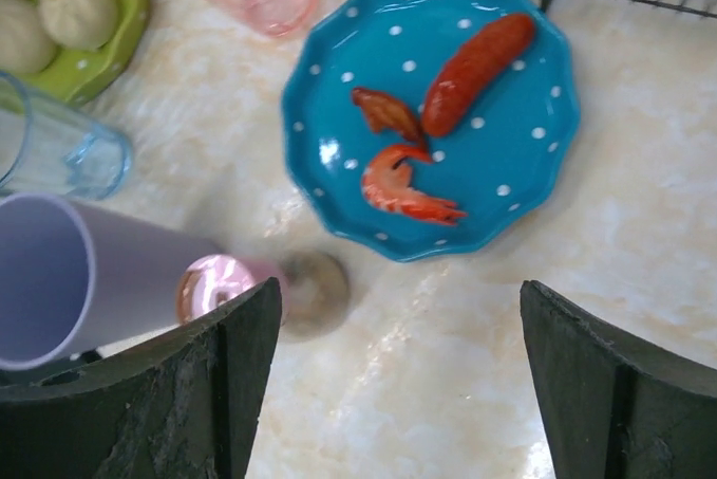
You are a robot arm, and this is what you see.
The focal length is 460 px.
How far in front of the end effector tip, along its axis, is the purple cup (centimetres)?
8.3 centimetres
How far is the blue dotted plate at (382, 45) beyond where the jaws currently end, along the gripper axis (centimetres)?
22.7 centimetres
